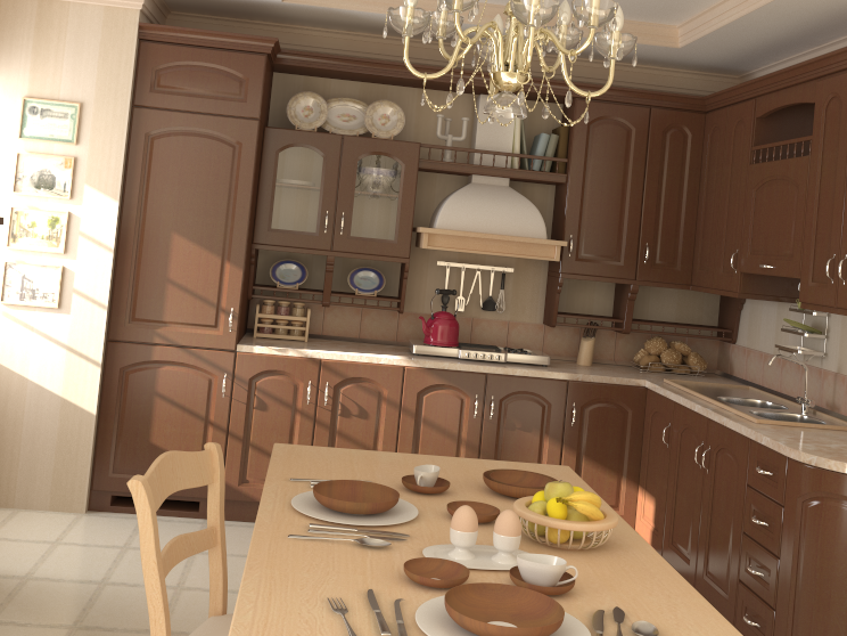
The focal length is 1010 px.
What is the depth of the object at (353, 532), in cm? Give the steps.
Edges: (309, 528), (409, 537)
True span ≈ 21.6 cm
Span in the image = √((409 − 309)² + (537 − 528)²) = 100 px
Depth = focal length × true span / span in the image = 1010 × 21.6 / 100 = 218.2 cm
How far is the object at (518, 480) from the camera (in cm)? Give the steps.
Edges: (483, 473), (552, 480)
True span ≈ 18.4 cm
Span in the image = √((552 − 483)² + (480 − 473)²) = 69 px
Depth = focal length × true span / span in the image = 1010 × 18.4 / 69 = 269.3 cm
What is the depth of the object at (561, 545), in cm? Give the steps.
Edges: (536, 539), (588, 535)
True span ≈ 11.7 cm
Span in the image = √((588 − 536)² + (539 − 535)²) = 52 px
Depth = focal length × true span / span in the image = 1010 × 11.7 / 52 = 227.2 cm
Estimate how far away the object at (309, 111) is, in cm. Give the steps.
Edges: (286, 111), (327, 111)
True span ≈ 21.5 cm
Span in the image = 327 − 286 = 41 px
Depth = focal length × true span / span in the image = 1010 × 21.5 / 41 = 529.6 cm
